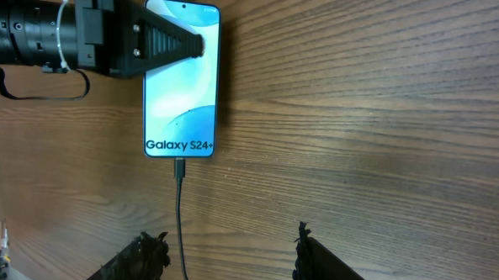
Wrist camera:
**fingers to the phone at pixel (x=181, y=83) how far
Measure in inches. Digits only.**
8.5

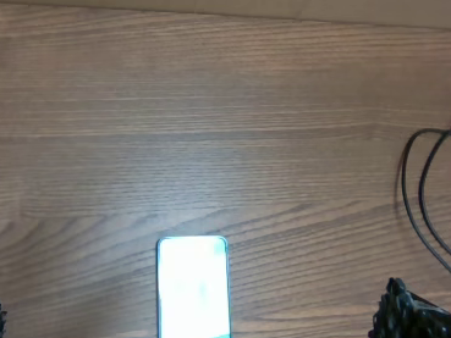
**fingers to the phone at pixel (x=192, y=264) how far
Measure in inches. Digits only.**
13.2

